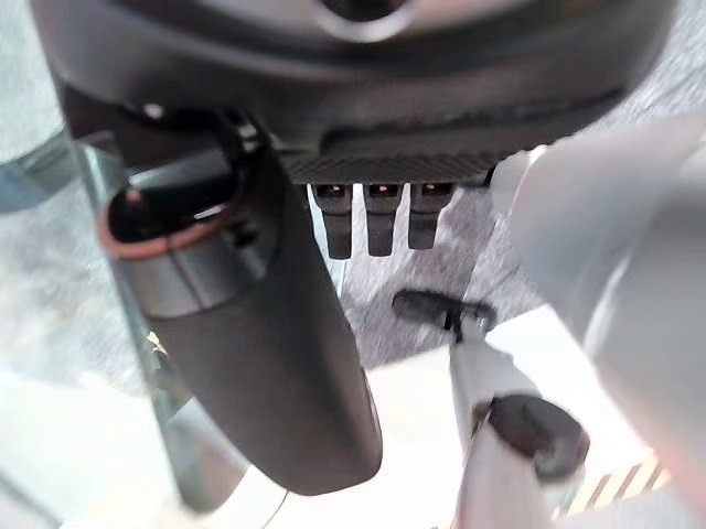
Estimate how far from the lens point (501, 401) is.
About 0.333 metres
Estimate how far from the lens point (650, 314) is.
About 0.140 metres
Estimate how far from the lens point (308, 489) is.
About 0.100 metres
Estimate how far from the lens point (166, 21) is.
About 0.039 metres
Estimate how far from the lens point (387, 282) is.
About 0.665 metres
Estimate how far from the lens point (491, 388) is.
About 0.366 metres
